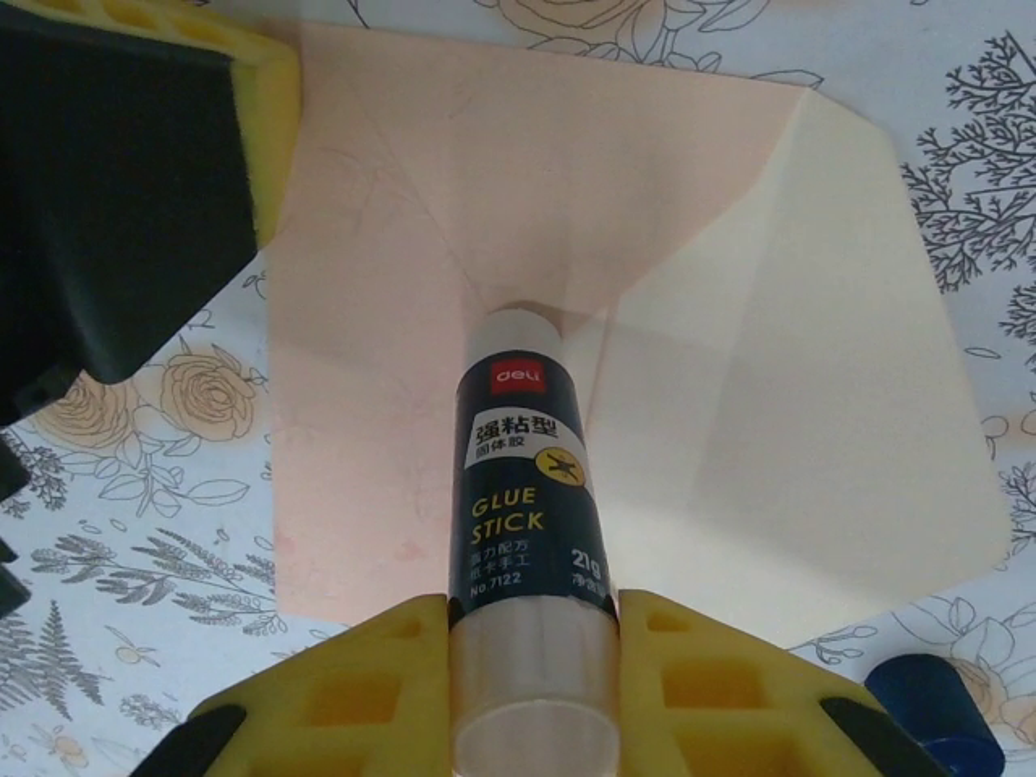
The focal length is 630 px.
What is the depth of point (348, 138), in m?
0.138
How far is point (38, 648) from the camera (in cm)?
22.3
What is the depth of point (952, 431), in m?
0.147
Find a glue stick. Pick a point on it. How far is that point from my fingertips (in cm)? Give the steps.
Where the fingertips would meet: pixel (530, 628), depth ≈ 9.3 cm
Glue stick: pixel (534, 624), depth ≈ 7.5 cm
Ahead = object depth - fingertip depth = 7.5 - 9.3 = -1.8 cm
Right of the fingertips ≈ 0.0 cm
Down from the fingertips ≈ -0.7 cm
Straight-line distance = √(ahead² + right² + down²) = √((-1.8)² + 0.0² + (-0.7)²) = 1.9 cm
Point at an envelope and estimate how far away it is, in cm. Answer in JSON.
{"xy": [709, 230], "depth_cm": 13.5}
